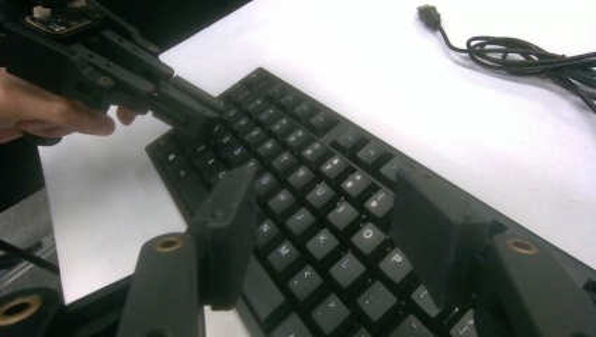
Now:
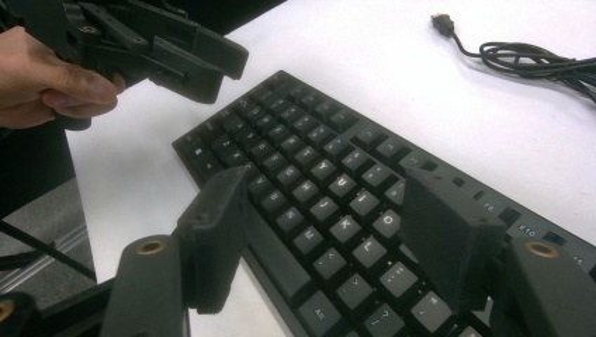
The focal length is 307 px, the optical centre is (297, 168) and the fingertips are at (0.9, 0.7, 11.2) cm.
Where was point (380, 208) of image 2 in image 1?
[359, 220]
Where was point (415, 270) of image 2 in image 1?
[394, 289]
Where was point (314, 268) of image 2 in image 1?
[289, 288]
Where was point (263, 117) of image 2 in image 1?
[240, 119]
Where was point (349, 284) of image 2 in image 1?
[325, 306]
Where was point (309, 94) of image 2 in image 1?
[288, 94]
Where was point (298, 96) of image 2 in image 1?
[277, 96]
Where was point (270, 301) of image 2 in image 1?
[244, 324]
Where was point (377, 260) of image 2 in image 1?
[355, 279]
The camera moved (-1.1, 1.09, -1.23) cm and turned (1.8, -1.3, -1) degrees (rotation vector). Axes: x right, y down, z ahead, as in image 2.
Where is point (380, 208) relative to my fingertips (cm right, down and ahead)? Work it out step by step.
Same point in image 1: (359, 220)
Lens distortion: small
With the camera's turn undone = (359, 220) rotated by (-1.8, 1.3, 1) degrees = (366, 231)
Disparity in y = 231 − 208 = 23 px
Pixels from centre = 231 − 168 = 63 px
Depth = (focal length × move down − pixels from centre × move ahead) / disparity = (307 × 1.09 − 63 × (-1.23)) / 23 = (334.63 − (-77.49)) / 23 = 412.12 / 23 = 17.9 cm
Right of the camera = (x − centre x) × depth / focal length = (380 − 297) × 17.9 / 307 = 4.8 cm
Down from the camera = (y − centre y) × depth / focal length = (208 − 168) × 17.9 / 307 = 2.3 cm
From the fingertips = (right, down, depth) − fingertips = (4.8, 2.3, 17.9) − (0.9, 0.7, 11.2) = (3.9, 1.6, 6.7) cm
Between the fingers? no
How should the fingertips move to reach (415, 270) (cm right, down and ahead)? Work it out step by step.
Same point in image 1: (394, 289)
Lens distortion: small
With the camera's turn undone = (394, 289) rotated by (-1.8, 1.3, 1) degrees = (401, 303)
Disparity in y = 303 − 270 = 33 px
Pixels from centre = 303 − 168 = 135 px
Depth = (focal length × move down − pixels from centre × move ahead) / disparity = (307 × 1.09 − 135 × (-1.23)) / 33 = (334.63 − (-166.05)) / 33 = 500.68 / 33 = 15.2 cm
Right of the camera = (x − centre x) × depth / focal length = (415 − 297) × 15.2 / 307 = 5.8 cm
Down from the camera = (y − centre y) × depth / focal length = (270 − 168) × 15.2 / 307 = 5.1 cm
From the fingertips = (right, down, depth) − fingertips = (5.8, 5.1, 15.2) − (0.9, 0.7, 11.2) = (4.9, 4.4, 4.0) cm
Between the fingers? no
